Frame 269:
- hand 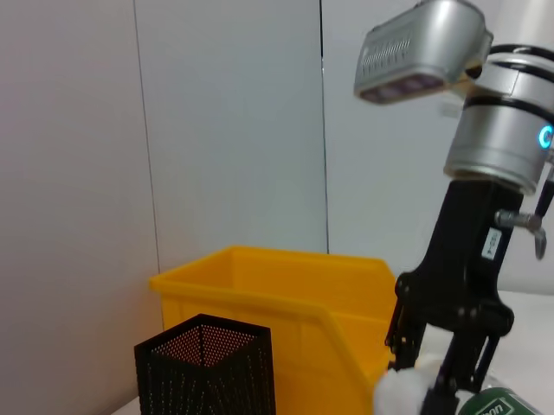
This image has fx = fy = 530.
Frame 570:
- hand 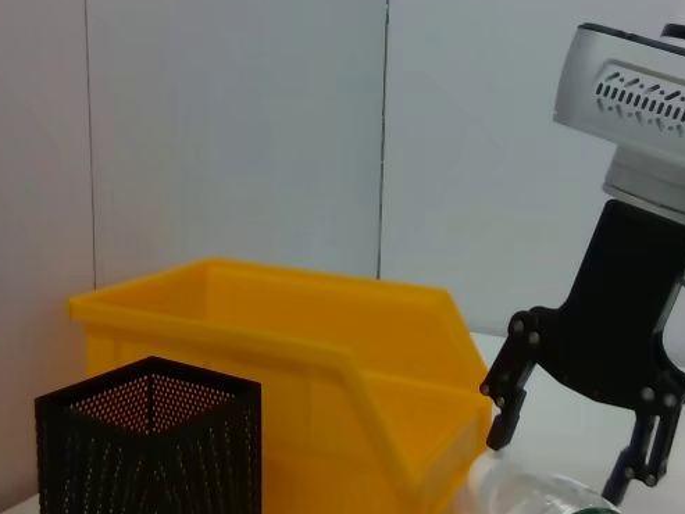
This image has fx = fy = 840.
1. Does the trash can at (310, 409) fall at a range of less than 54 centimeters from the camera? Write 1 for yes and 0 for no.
1
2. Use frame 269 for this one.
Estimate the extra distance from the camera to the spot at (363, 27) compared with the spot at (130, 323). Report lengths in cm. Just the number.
30.6
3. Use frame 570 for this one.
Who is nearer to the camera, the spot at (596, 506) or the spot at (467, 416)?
spot at (596, 506)
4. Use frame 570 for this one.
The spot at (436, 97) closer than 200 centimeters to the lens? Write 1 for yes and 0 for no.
1
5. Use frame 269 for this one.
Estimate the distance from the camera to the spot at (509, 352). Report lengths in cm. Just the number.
57.7
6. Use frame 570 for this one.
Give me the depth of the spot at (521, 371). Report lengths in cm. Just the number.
44.5
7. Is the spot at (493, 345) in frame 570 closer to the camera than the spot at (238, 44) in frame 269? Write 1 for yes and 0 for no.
0
